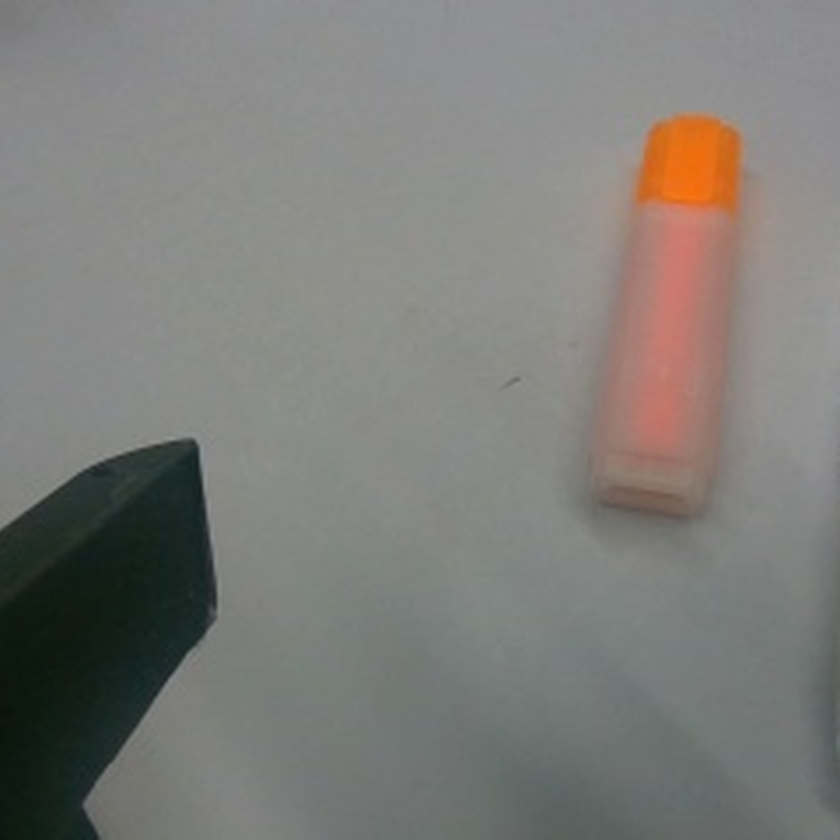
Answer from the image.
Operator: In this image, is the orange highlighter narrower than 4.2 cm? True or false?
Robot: True
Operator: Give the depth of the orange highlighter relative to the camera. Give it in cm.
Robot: Estimated at 17.0 cm.
